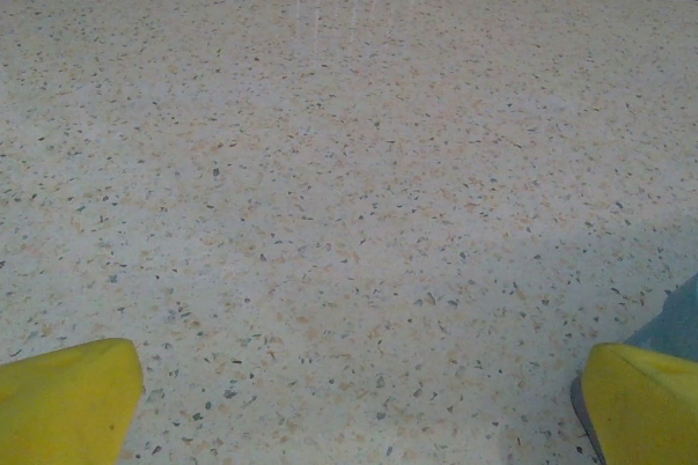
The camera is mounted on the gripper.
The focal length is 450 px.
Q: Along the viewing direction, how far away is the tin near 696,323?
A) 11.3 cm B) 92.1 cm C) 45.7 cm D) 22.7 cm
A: A
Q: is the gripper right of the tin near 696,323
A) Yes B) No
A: B
